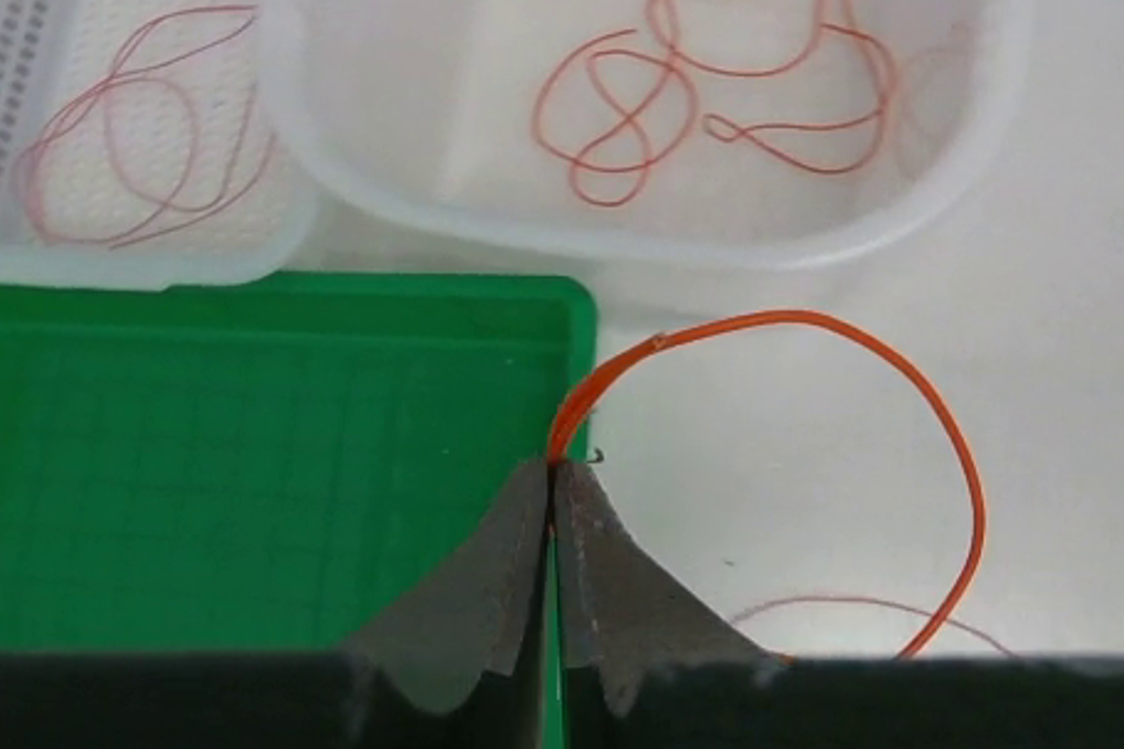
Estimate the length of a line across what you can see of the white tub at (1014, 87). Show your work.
True size ≈ 27.8 cm
Edge pixels: (279, 17), (1029, 17)
Size in the image = 1029 - 279 = 750 px
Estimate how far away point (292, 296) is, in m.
0.45
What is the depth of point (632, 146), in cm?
50.1
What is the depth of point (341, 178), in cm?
36.0
